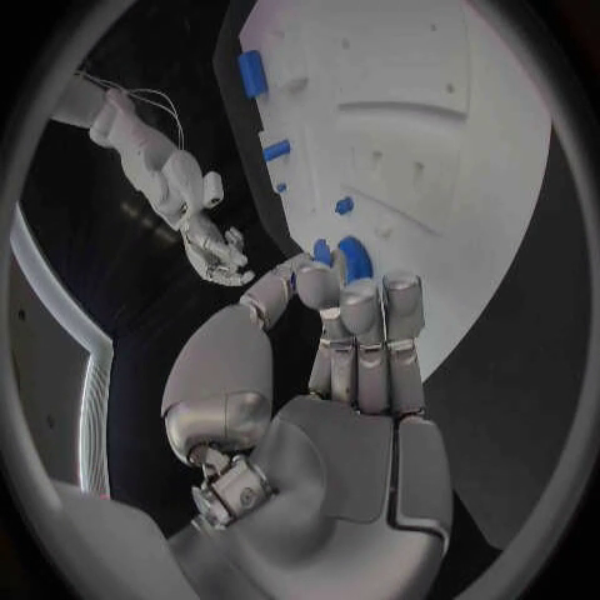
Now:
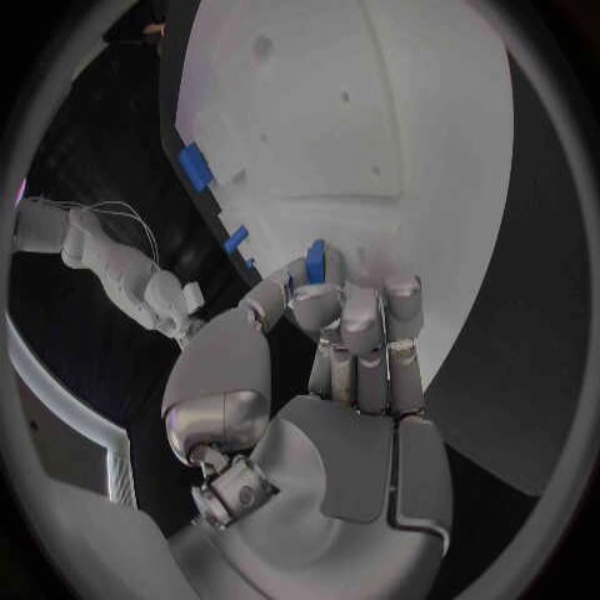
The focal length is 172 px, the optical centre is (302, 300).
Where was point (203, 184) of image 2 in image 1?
[253, 92]
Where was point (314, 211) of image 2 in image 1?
[371, 125]
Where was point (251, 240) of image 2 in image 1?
[291, 159]
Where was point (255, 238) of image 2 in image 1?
[296, 155]
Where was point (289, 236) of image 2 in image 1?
[336, 152]
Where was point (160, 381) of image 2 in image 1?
[158, 300]
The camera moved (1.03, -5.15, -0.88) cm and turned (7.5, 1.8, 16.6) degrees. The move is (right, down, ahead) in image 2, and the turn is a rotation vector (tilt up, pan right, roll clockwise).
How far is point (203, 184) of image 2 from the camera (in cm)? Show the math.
Same point in image 1: (253, 92)
Lens distortion: too large to triangulate
Estimated depth ≈ 20.3 cm
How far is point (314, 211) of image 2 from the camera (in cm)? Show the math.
Same point in image 1: (371, 125)
Lens distortion: too large to triangulate
Estimated depth ≈ 12.4 cm
